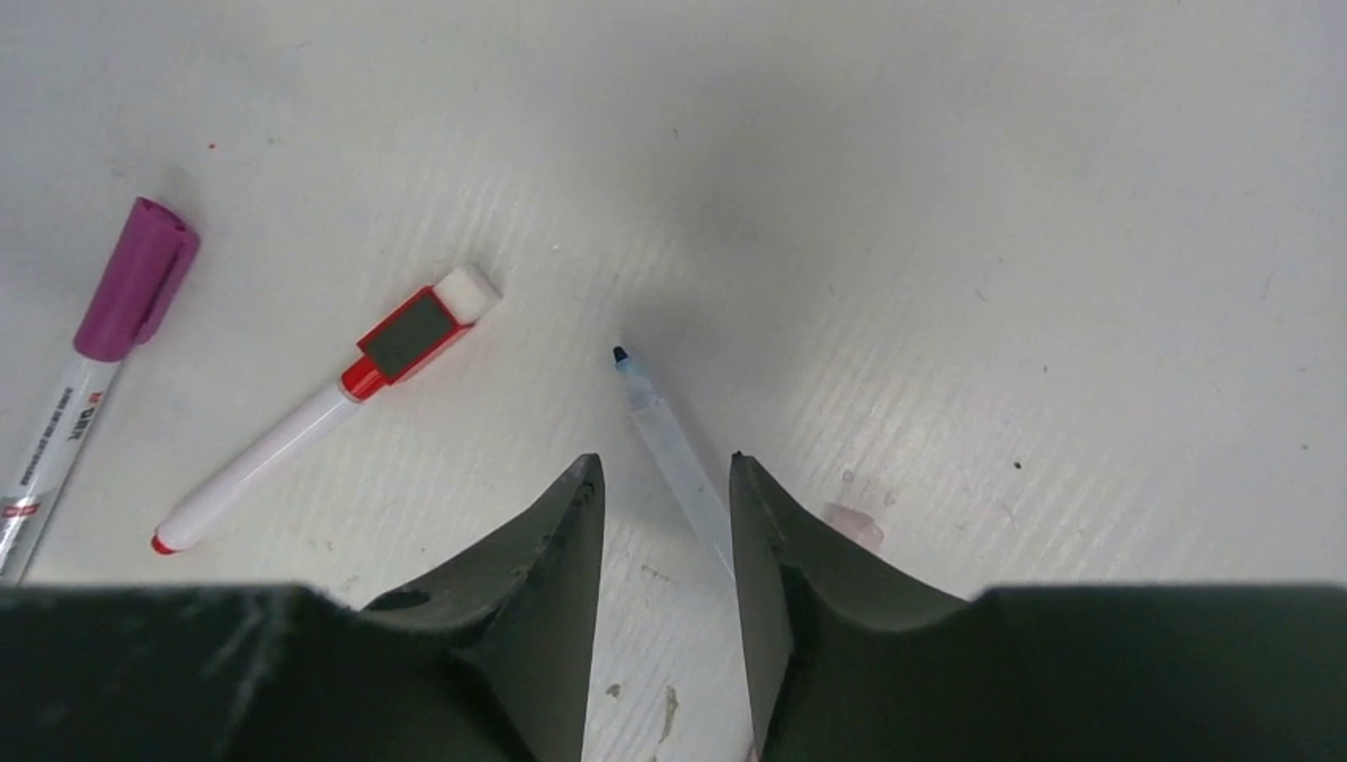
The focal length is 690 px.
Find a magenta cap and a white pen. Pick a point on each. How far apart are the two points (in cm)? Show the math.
Magenta cap: at (156, 245), depth ≈ 16.6 cm
White pen: at (699, 496), depth ≈ 17.6 cm
Difference in the image plane ≈ 14.7 cm
Depth difference = 17.6 − 16.6 = 1.0 cm
Total distance = √(difference in the image plane² + depth difference²) = √(14.7² + 1.0²) = 14.7 cm
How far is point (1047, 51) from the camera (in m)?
0.15
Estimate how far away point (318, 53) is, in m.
0.16
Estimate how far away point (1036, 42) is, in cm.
15.3
